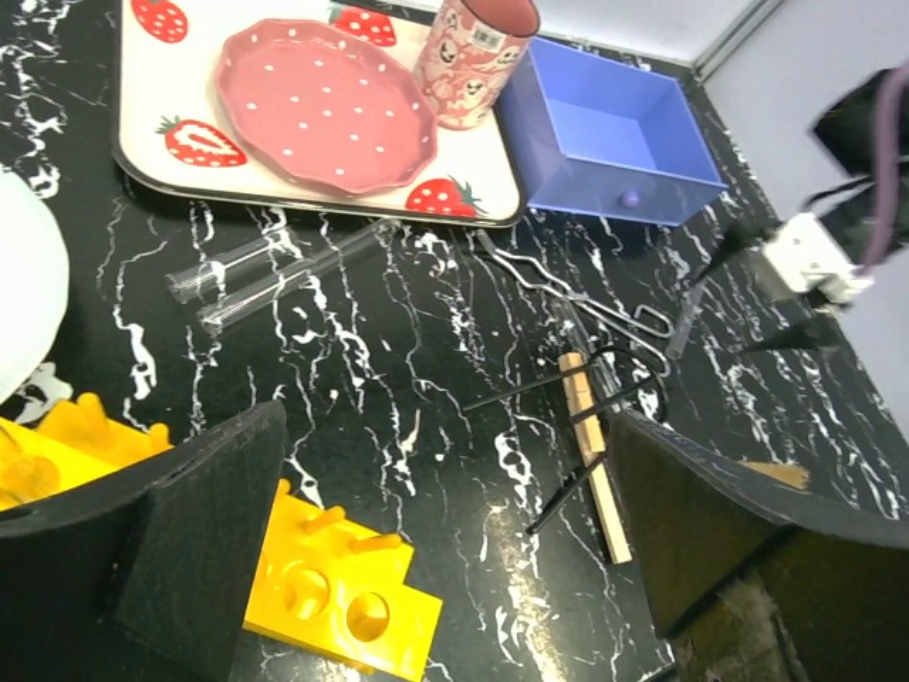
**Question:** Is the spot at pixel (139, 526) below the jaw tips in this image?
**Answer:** Yes

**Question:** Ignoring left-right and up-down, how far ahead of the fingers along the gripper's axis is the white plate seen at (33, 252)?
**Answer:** Approx. 16.2 cm

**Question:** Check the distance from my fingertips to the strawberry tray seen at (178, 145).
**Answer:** Approx. 38.7 cm

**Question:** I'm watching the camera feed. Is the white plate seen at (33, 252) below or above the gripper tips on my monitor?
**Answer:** Above

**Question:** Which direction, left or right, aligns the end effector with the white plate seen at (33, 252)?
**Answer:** Left

